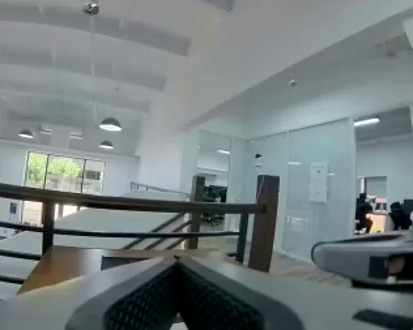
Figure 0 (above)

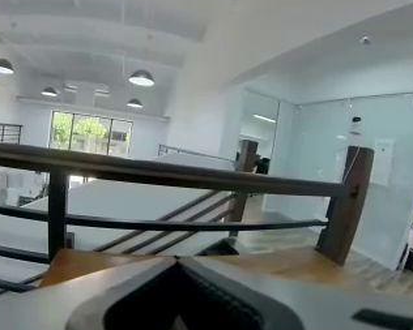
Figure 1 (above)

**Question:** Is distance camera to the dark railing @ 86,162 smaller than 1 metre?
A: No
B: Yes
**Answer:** B

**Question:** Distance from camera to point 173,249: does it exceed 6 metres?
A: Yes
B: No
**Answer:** B

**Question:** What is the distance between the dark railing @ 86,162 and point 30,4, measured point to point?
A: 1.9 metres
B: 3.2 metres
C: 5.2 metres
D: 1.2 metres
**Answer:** C

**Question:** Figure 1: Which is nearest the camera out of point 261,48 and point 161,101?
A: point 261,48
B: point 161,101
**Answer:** A

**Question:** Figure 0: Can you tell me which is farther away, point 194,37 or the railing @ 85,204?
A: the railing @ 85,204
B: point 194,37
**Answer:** B

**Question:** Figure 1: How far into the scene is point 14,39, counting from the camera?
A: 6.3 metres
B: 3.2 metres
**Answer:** B

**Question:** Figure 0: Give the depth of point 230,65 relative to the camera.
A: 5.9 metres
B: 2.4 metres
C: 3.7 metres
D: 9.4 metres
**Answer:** B

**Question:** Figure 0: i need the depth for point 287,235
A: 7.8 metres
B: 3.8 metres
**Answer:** B

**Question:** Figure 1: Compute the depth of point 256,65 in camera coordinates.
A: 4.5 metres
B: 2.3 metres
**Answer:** B

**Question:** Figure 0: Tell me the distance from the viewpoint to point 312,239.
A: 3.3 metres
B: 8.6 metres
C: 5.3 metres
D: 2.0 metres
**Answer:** A

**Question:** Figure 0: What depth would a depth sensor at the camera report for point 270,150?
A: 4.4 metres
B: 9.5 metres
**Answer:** A

